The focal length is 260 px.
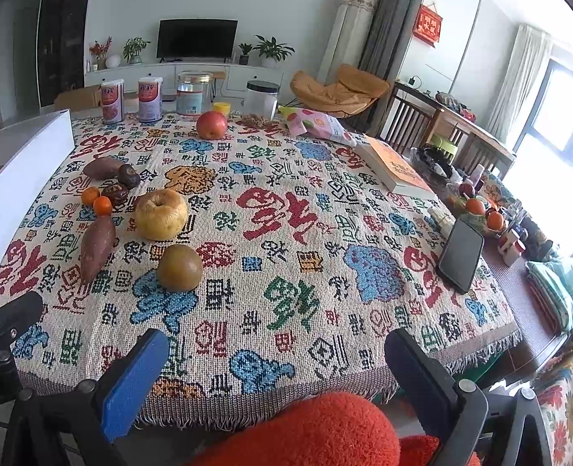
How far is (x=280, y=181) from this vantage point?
1.434 feet

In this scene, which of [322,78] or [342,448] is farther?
[322,78]

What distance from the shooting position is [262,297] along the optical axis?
0.271 metres

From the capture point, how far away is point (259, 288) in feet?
0.912

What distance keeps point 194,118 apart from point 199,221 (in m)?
0.406

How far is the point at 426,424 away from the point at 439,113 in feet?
7.022

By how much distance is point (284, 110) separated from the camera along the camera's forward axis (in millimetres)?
655

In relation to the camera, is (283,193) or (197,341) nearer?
(197,341)

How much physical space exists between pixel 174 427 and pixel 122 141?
55.4cm

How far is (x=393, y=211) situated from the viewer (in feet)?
1.539

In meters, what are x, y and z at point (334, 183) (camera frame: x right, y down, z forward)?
(0.089, -0.093, 0.470)

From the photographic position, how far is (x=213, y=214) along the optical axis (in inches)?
13.82

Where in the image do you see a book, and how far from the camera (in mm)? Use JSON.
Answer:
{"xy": [394, 168], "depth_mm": 551}

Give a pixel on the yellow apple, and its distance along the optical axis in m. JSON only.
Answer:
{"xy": [161, 214], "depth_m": 0.264}

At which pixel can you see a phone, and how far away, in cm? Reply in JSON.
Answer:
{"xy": [461, 255], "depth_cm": 38.5}

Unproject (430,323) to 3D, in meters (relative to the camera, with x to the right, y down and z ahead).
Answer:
(0.197, 0.117, 0.292)

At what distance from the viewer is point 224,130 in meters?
0.514

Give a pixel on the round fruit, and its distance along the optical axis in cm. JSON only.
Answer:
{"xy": [180, 267], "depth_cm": 22.8}

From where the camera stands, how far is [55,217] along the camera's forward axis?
0.273 meters

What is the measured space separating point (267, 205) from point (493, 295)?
46.5 centimetres

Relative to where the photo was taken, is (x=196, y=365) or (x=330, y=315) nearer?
(x=196, y=365)
